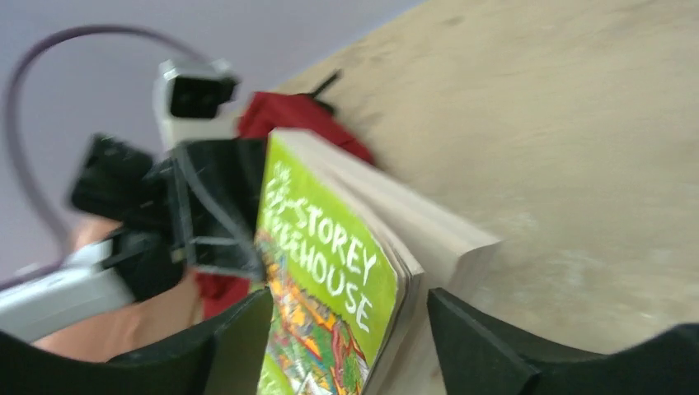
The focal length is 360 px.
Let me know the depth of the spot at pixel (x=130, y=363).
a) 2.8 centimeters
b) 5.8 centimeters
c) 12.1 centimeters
b)

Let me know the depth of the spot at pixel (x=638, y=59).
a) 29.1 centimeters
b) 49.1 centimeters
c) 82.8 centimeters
a)

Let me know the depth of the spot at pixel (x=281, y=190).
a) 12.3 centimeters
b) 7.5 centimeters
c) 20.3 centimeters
c)

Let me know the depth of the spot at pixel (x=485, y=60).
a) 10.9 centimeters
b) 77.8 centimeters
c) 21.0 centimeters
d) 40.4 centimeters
d)

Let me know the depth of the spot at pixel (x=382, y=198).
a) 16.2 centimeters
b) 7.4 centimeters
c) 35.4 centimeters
a)

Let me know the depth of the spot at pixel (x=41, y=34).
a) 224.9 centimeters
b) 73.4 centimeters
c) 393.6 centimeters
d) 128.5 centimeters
b)

